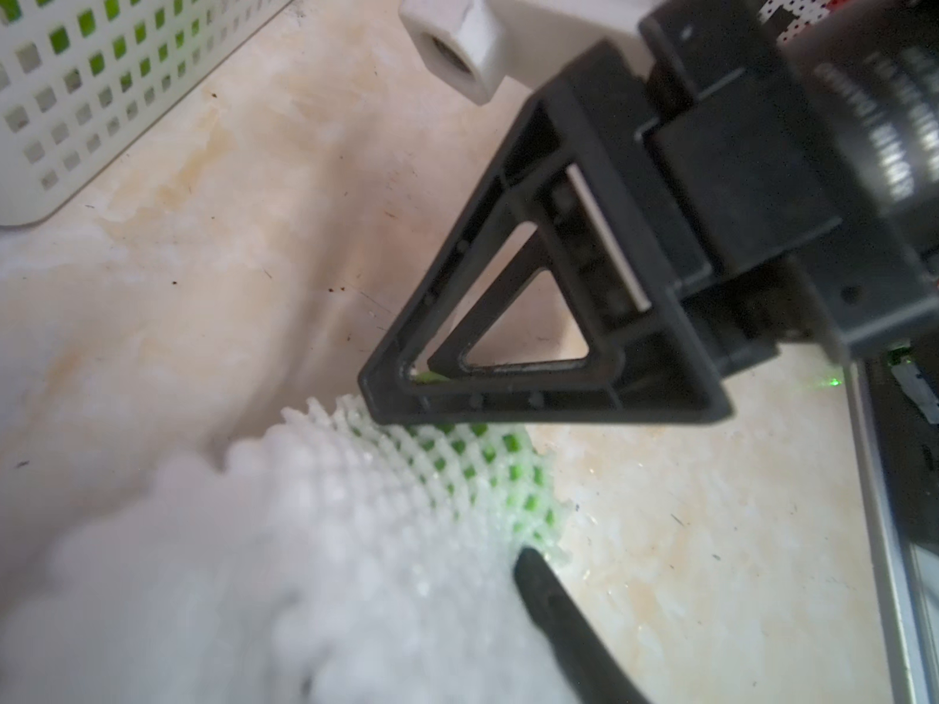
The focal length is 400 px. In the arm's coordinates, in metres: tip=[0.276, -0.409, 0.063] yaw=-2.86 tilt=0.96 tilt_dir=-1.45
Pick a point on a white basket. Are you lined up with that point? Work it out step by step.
White basket: at (7, 94)
Spot straight below the gripper: (394, 569)
Offset right in the picture: about -0.124 m
Offset up in the picture: about 0.113 m
Picture right, in the arm's axes = (cos(yaw), sin(yaw)) = (cos(-2.86), sin(-2.86)) = (-0.961, -0.278)
Picture up, in the arm's axes = (-sin(yaw), cos(yaw)) = (0.278, -0.961)
Move = offset right * picture right + offset up * picture up = -0.124 * (-0.961, -0.278) + 0.113 * (0.278, -0.961) = (0.151, -0.074) m
New position = tip + move = (0.276, -0.409) + (0.151, -0.074) = (0.427, -0.483) m
Length of the move = sqrt(0.151^2 + (-0.074)^2) = 0.168 m
Lined up (within 0.02 m)? 0.168 >= 0.02, so no
